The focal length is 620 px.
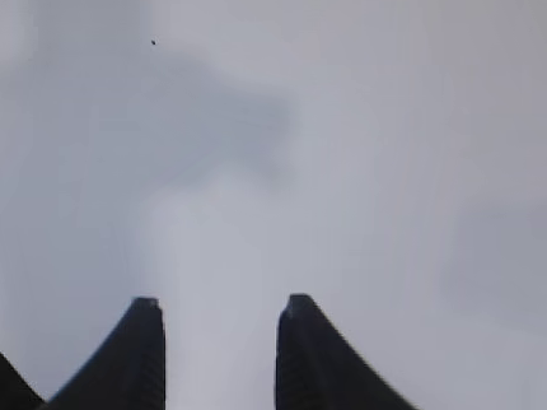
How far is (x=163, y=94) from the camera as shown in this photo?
0.304 m

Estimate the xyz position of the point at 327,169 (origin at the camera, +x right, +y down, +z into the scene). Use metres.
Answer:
(0.027, -0.018, 0.317)

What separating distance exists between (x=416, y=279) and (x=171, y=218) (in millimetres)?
127

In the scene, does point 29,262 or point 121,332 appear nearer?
point 121,332

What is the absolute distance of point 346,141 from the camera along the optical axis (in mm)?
318

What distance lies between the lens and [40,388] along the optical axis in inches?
11.52

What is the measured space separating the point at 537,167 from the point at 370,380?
0.277m

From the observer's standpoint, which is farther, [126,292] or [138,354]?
[126,292]

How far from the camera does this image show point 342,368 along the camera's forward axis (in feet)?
0.299

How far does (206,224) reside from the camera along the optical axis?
30.6 cm

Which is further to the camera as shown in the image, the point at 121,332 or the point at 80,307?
the point at 80,307

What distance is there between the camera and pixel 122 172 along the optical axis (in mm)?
300

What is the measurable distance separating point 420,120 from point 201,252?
130mm

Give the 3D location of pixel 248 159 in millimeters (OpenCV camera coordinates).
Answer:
(-12, -23, 310)

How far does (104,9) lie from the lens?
300 mm

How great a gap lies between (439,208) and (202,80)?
136 millimetres

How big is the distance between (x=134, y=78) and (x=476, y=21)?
7.01 inches

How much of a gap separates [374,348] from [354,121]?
0.373ft

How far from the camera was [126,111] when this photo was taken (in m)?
0.301

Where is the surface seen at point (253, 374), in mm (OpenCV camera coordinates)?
(-10, 83, 309)

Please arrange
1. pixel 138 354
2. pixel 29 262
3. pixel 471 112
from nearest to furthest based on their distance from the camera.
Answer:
1. pixel 138 354
2. pixel 29 262
3. pixel 471 112

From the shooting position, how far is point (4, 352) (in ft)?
0.952

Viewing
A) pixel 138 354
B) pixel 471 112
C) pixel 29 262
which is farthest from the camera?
pixel 471 112
